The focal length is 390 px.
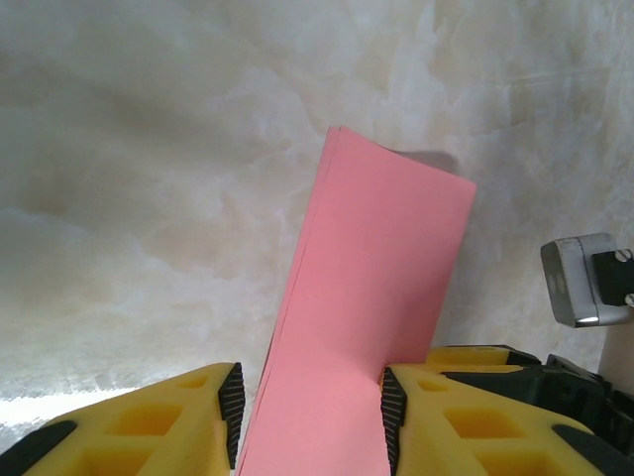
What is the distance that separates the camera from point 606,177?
1.216 feet

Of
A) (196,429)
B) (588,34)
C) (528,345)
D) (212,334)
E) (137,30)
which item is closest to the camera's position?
(196,429)

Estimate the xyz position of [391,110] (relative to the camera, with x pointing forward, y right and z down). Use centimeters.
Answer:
(17.5, 3.7, -5.9)

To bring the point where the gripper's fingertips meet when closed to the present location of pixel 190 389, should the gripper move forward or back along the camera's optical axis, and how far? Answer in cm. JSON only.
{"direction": "back", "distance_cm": 1.7}

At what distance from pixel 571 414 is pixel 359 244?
0.348 feet

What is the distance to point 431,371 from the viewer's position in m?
0.18

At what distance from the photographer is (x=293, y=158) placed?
0.15 m

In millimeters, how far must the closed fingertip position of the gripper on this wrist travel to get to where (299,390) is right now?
90

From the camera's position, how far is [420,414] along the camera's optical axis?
68 millimetres

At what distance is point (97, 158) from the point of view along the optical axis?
0.359 feet

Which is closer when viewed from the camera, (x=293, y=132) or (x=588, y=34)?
(x=293, y=132)

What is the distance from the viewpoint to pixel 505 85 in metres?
0.23

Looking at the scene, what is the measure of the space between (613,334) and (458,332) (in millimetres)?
99

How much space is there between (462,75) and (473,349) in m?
0.15

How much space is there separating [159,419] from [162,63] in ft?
0.32

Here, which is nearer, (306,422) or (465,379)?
(465,379)

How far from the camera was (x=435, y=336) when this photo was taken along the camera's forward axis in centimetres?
24.3

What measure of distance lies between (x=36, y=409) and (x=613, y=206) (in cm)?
50.1

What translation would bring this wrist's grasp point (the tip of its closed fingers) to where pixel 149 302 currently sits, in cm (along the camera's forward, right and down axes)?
(3.4, -5.4, -1.4)

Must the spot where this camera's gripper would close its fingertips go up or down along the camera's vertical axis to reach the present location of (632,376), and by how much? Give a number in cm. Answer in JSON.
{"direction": "down", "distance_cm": 1.9}

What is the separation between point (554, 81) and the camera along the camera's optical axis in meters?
0.26

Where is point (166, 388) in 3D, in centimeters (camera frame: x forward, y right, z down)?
(7.7, -2.8, 2.9)

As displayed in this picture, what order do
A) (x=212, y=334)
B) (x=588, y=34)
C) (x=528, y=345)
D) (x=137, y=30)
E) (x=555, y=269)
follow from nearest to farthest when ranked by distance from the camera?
1. (x=137, y=30)
2. (x=212, y=334)
3. (x=555, y=269)
4. (x=588, y=34)
5. (x=528, y=345)

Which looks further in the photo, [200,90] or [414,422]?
[200,90]

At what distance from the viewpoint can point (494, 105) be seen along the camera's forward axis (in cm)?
22.6

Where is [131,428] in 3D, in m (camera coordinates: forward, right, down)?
(0.070, -0.033, 0.034)

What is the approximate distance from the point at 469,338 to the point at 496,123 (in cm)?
14.4
